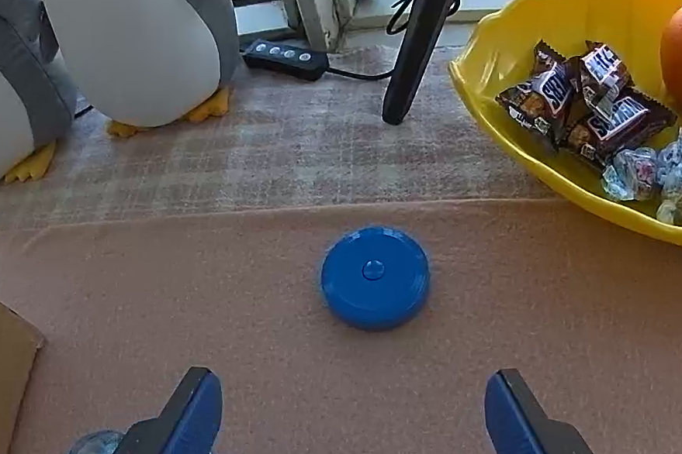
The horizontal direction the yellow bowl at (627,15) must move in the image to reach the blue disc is left.
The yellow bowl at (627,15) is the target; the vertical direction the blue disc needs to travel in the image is up.
